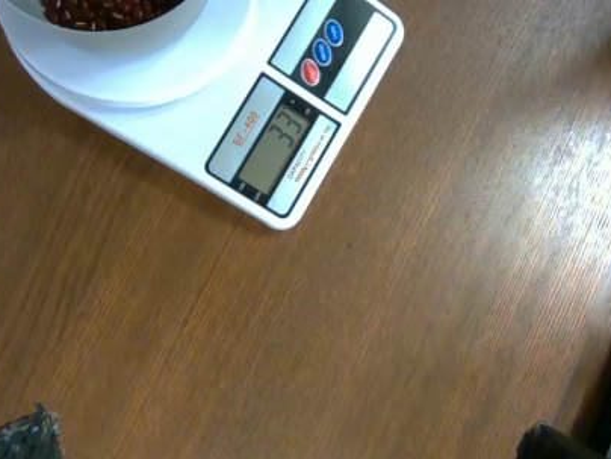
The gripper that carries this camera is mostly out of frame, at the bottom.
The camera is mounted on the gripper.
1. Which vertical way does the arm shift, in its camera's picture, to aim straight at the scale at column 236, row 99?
Up.
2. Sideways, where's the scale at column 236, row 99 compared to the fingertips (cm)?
Left: 3.4 cm.
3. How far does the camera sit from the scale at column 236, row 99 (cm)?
28.2 cm.
